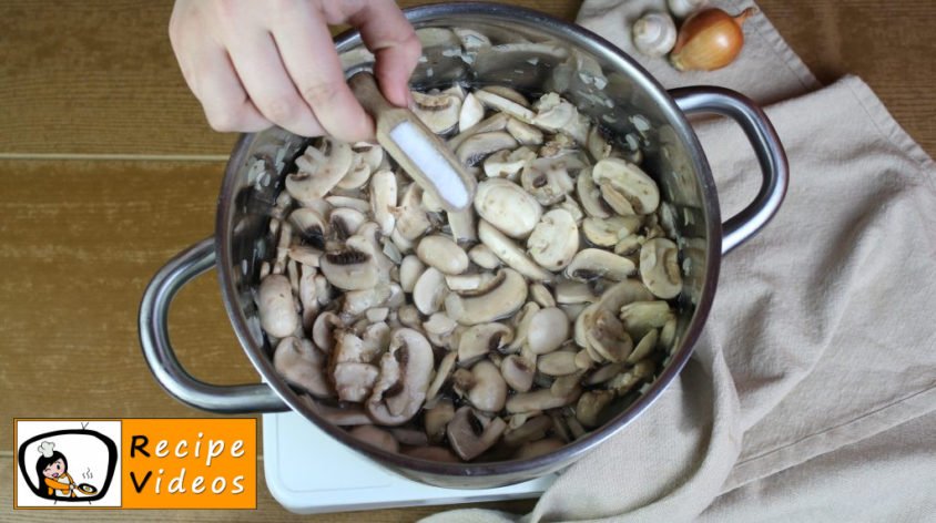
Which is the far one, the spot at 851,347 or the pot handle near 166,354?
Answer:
spot at 851,347
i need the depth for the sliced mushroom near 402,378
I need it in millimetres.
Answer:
592
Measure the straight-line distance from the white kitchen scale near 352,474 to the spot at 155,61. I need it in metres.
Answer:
0.292
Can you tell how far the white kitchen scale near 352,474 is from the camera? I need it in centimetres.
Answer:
62.4
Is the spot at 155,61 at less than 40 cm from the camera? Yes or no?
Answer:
No
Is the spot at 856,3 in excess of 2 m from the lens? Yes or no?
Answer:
No
